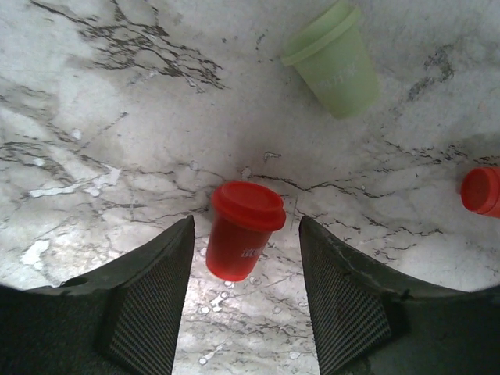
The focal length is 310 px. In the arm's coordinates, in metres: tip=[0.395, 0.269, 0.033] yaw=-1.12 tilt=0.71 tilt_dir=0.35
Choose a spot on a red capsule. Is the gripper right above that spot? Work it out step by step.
Red capsule: pixel (242, 234)
Where the gripper would land: (239, 226)
Error right in the image ~ 0.000 m
Error up in the image ~ 0.000 m
Image right, in the arm's axes = (cos(yaw), sin(yaw)) = (cos(-1.12), sin(-1.12)) = (0.436, -0.900)
Image up, in the arm's axes = (-sin(yaw), cos(yaw)) = (0.900, 0.436)
Move = error right * image right + error up * image up = 0.000 * (0.436, -0.900) + 0.000 * (0.900, 0.436) = (0.000, 0.000) m
Goal = tip + move = (0.395, 0.269) + (0.000, 0.000) = (0.395, 0.269) m
Length of the move = sqrt(0.000**2 + 0.000**2) = 0.000 m
Lined up (within 0.02 m)? 0.000 < 0.02, so yes
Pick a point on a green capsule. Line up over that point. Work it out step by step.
Green capsule: pixel (332, 58)
Where the gripper would land: (239, 226)
Error right in the image ~ 0.037 m
Error up in the image ~ 0.074 m
Image right, in the arm's axes = (cos(yaw), sin(yaw)) = (cos(-1.12), sin(-1.12)) = (0.436, -0.900)
Image up, in the arm's axes = (-sin(yaw), cos(yaw)) = (0.900, 0.436)
Move = error right * image right + error up * image up = 0.037 * (0.436, -0.900) + 0.074 * (0.900, 0.436) = (0.083, -0.001) m
Goal = tip + move = (0.395, 0.269) + (0.083, -0.001) = (0.478, 0.268) m
Length of the move = sqrt(0.083**2 + (-0.001)**2) = 0.083 m
Lined up before the move (within 0.02 m)? 0.083 >= 0.02, so no
